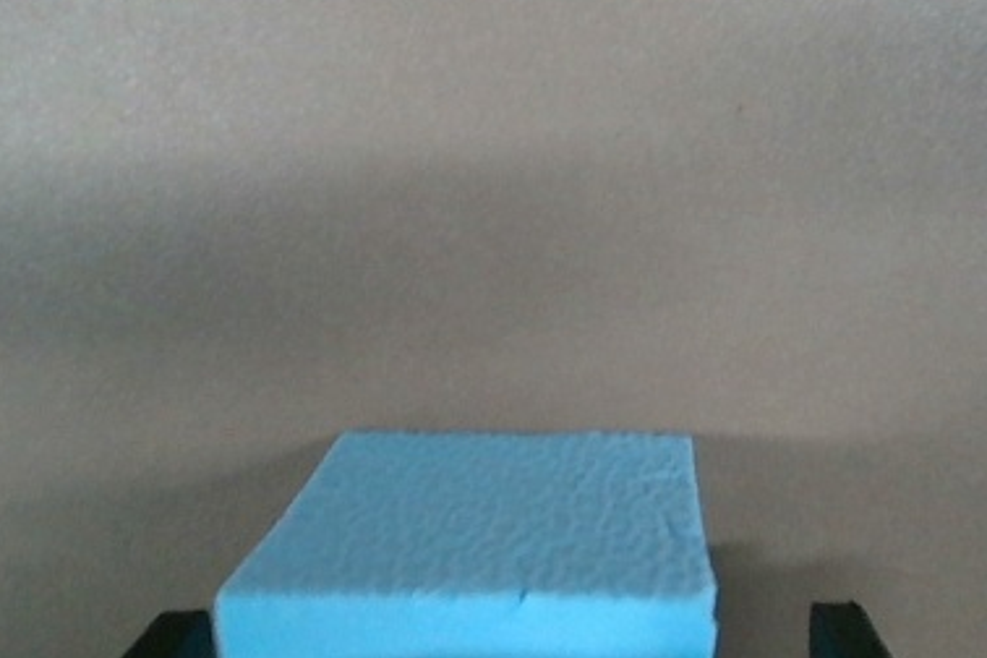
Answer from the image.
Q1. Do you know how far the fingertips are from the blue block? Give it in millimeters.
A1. 51 mm

